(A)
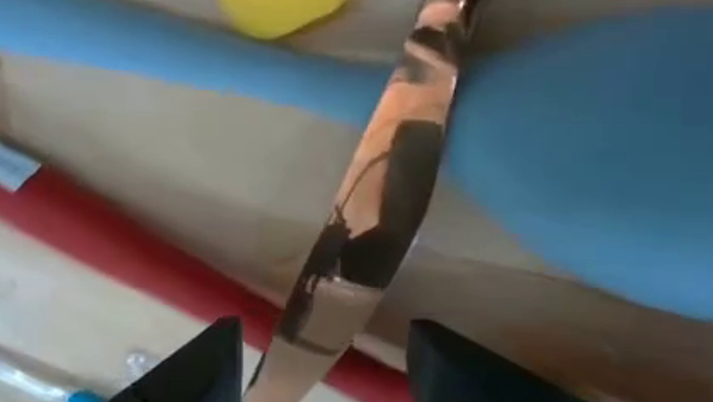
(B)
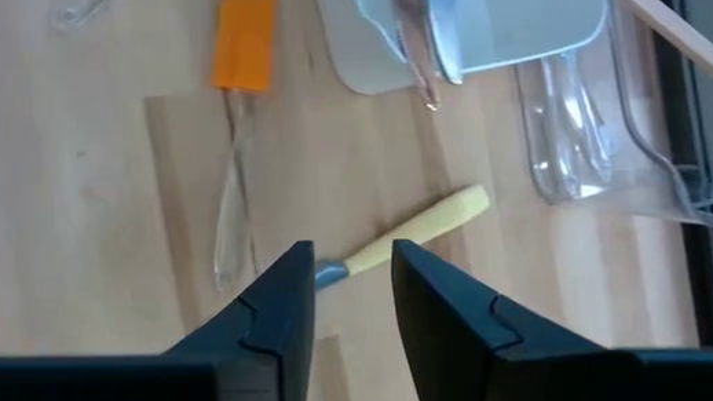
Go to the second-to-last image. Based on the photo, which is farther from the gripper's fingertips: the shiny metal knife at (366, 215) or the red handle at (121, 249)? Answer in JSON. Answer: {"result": "red handle"}
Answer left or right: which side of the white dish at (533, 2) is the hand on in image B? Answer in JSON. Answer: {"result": "left"}
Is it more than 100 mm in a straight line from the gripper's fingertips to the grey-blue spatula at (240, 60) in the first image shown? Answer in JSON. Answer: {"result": false}
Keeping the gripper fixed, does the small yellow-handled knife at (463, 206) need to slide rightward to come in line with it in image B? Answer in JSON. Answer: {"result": false}
